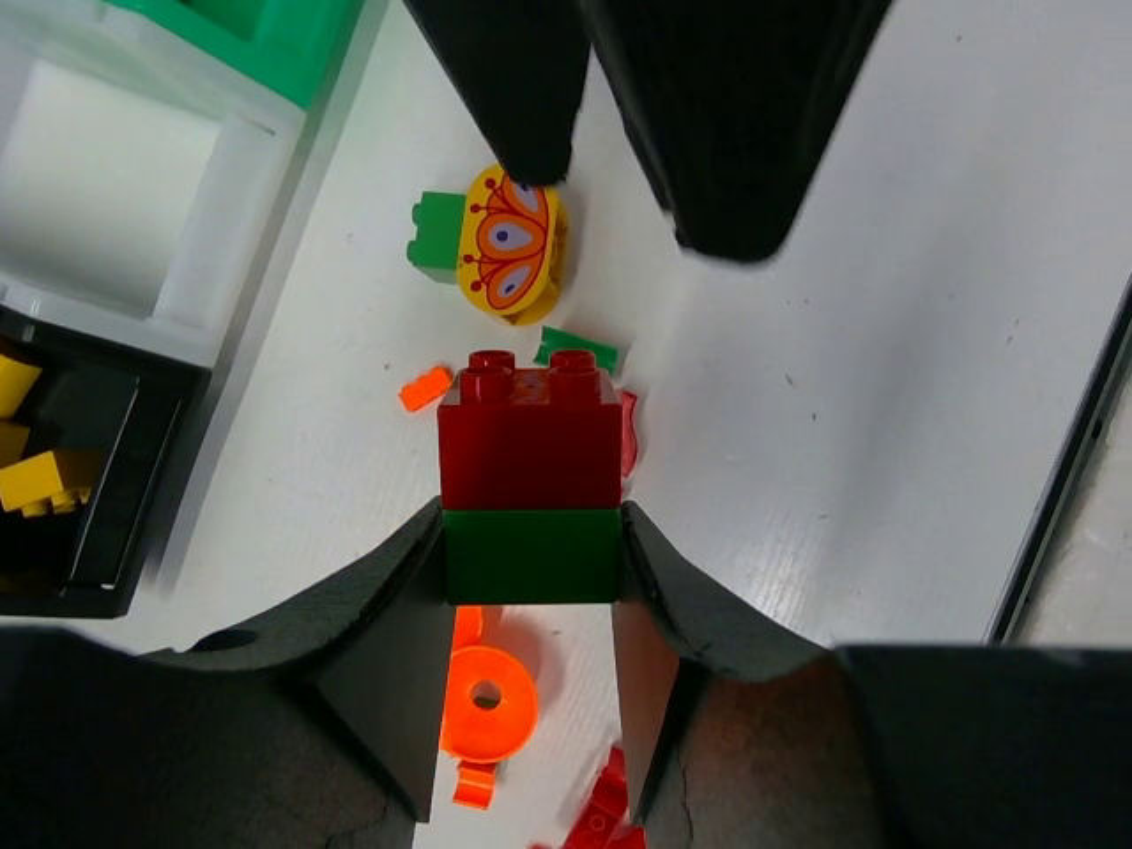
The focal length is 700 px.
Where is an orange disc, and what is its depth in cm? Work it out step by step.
Position in the image: (492, 697)
Opposite edges: (485, 761), (498, 650)
Size in the image = sqrt((498 - 485)**2 + (761 - 650)**2) = 112 px
Real size ~ 4.5 cm
Depth = focal length * real size / size in the image = 700 * 4.5 / 112 = 28.1 cm
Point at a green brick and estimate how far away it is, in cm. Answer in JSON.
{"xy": [508, 556], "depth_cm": 12.4}
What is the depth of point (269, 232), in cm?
31.1
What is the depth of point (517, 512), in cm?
12.2
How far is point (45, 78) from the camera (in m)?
0.348
